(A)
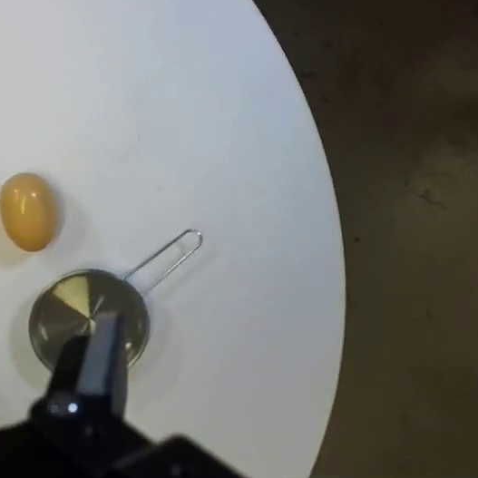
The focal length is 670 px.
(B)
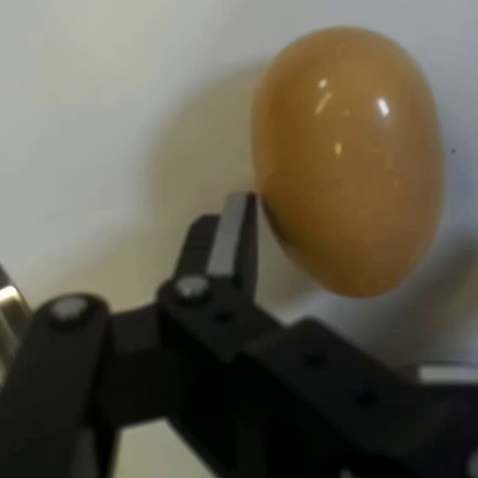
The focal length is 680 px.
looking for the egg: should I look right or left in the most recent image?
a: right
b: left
a
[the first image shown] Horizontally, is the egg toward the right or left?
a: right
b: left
b
